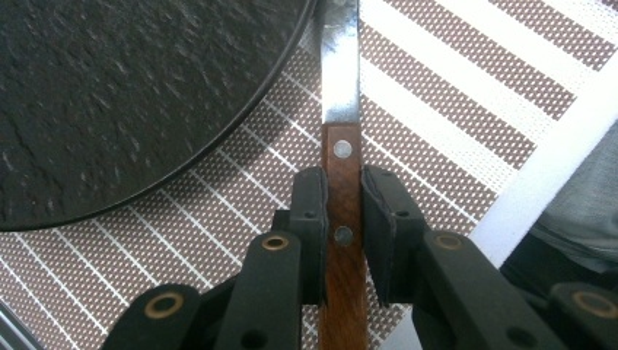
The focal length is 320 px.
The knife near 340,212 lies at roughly 9 cm from the camera.
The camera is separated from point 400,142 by 11 cm.
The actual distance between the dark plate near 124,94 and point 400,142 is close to 10 cm.
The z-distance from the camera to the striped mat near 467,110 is 11 cm.
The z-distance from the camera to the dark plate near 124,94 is 11 cm.
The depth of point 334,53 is 10 cm.
